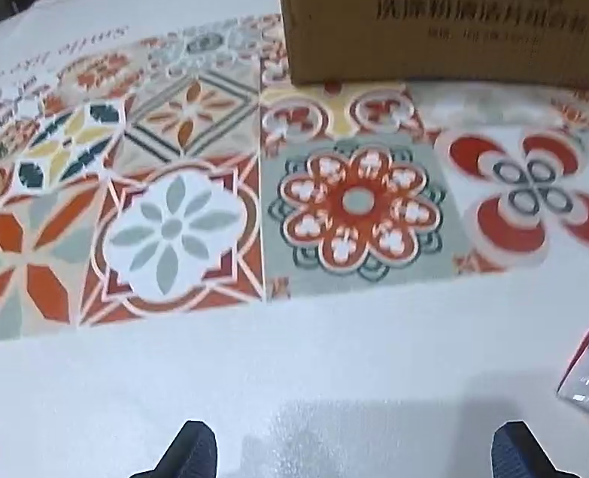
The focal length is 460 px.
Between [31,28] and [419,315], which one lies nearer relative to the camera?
[419,315]

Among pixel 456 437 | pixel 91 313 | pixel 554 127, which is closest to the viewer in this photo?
pixel 456 437

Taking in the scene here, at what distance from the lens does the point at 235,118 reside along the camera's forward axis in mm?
272

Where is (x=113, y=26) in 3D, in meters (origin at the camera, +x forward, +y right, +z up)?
(0.417, -0.190, 0.223)

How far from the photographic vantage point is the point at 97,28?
0.423 m

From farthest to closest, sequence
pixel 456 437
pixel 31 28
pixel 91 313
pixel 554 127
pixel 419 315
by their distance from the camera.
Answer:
pixel 31 28, pixel 554 127, pixel 91 313, pixel 419 315, pixel 456 437

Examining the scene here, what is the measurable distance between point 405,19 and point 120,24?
1.024 ft

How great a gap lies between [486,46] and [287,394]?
0.230 meters

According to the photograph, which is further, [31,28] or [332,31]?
[31,28]

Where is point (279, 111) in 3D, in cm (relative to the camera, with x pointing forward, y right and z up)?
(27.0, -1.0, 7.6)

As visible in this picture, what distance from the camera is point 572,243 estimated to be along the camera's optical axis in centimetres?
18.8

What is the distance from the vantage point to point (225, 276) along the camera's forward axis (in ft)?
0.653

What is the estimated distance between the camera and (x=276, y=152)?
0.246m

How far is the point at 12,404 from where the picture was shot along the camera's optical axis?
173mm

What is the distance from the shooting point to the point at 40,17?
0.515 metres

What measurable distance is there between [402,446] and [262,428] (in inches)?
1.98

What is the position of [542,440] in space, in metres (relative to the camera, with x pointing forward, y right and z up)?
(0.137, 0.088, -0.071)

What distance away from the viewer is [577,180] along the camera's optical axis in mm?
213

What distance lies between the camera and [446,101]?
26.2 cm

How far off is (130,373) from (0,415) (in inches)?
2.87

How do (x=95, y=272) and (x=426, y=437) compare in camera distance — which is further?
(x=95, y=272)

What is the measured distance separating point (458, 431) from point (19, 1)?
1798mm

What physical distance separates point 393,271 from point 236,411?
8.5cm
